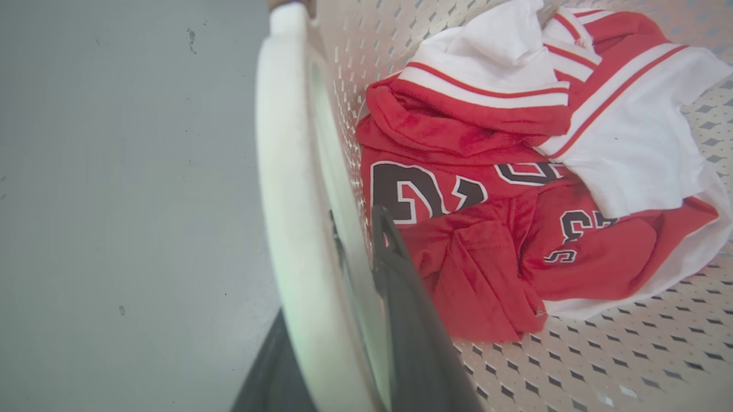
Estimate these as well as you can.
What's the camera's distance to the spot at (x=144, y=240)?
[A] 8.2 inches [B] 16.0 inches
[B] 16.0 inches
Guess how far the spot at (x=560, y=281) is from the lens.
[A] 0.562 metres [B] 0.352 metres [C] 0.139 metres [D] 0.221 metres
[D] 0.221 metres
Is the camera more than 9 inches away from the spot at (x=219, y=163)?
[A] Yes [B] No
[A] Yes
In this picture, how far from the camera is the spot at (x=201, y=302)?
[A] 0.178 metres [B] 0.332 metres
[B] 0.332 metres
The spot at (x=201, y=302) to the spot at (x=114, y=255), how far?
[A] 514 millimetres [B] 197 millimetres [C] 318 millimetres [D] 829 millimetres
[B] 197 millimetres
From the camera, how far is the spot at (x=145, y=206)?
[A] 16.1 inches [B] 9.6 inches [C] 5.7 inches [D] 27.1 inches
[A] 16.1 inches
